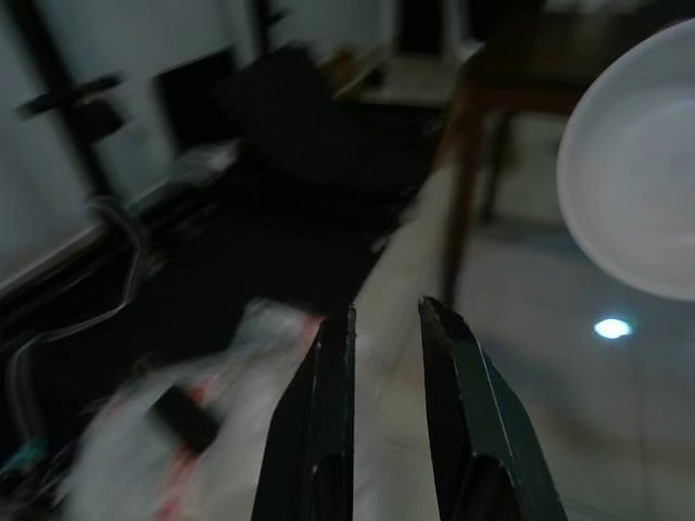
### Depth estimate for the surface at (631, 139), please. No need to be exact. Don't use digits.
Two hundred sixty-eight millimetres.

### is the camera less than 200 millimetres away from the surface at (570, 142)
Write 1 for yes and 0 for no.
0

### So how far is the surface at (602, 259) from the surface at (508, 502)? No need to be exact. Don't use digits.
Two hundred twenty-four millimetres.

### Judging from the image, how far is the surface at (164, 389) from the surface at (570, 142)? No need to be exact. Don't use digits.
Eight hundred forty-five millimetres.

### Camera distance of the surface at (508, 502)? No need to be exact. Don't use digits.
Sixty-two millimetres.

